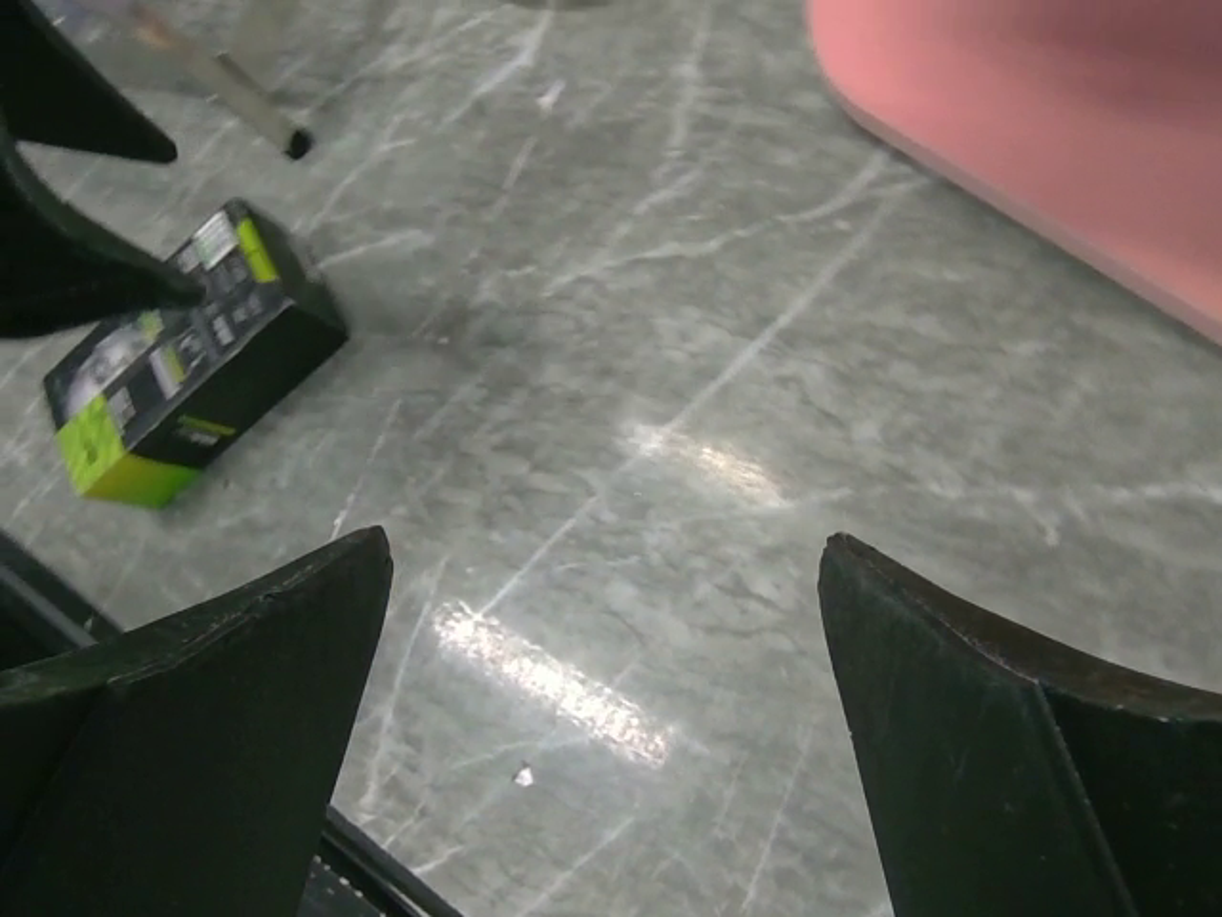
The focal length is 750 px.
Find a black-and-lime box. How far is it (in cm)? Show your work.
Pixel: (159, 390)
Edge pixels: (70, 477), (307, 252)
Size in the image = √((307 − 70)² + (477 − 252)²) = 327 px
True size ≈ 19.6 cm
Distance from the camera = focal length × true size / size in the image = 750 × 19.6 / 327 = 45.0 cm
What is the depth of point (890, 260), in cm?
36.1
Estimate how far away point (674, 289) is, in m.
0.397
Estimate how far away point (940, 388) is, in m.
0.340
